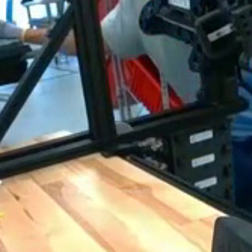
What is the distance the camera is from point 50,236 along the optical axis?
19.14 inches

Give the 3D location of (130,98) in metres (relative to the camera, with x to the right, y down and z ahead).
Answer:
(0.010, -0.116, 2.155)

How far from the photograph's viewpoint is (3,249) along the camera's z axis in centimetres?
47.2

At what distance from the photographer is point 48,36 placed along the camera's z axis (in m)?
0.681

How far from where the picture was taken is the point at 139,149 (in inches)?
30.18

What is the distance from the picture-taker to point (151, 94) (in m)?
2.045

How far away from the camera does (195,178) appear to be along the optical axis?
0.830 metres

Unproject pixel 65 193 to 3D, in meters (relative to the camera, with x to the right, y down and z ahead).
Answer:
(-0.074, 0.082, 0.586)

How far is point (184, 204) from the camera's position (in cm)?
52.4

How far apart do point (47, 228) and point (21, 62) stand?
54.4cm

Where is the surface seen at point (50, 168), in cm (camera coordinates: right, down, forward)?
(-10.9, 6.0, 68.7)

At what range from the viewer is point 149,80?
2.039 metres

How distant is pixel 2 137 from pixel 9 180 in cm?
6.3

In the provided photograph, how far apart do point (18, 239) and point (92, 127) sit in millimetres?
278

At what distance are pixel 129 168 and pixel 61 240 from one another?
0.195 metres

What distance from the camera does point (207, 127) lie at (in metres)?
0.821

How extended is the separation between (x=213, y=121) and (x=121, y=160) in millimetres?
209
